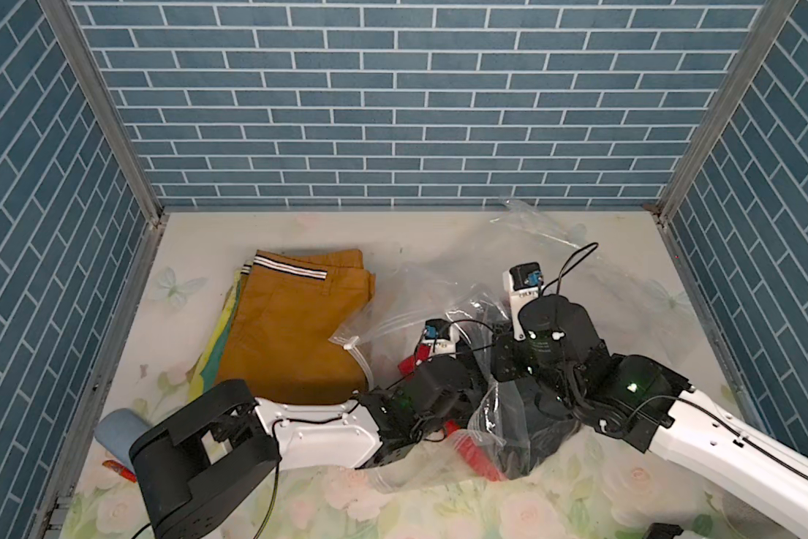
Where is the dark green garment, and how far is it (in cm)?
(208, 382), 87.4 cm
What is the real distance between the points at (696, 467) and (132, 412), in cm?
84.1
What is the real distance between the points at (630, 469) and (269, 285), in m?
0.669
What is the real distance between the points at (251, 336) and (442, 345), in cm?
32.5
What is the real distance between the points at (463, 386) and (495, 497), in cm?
28.0
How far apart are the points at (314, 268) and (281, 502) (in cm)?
38.0
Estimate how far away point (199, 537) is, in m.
0.477
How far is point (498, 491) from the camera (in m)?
0.841
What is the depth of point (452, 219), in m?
1.220
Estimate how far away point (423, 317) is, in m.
0.766
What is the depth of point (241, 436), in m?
0.503
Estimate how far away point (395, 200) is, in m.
1.263
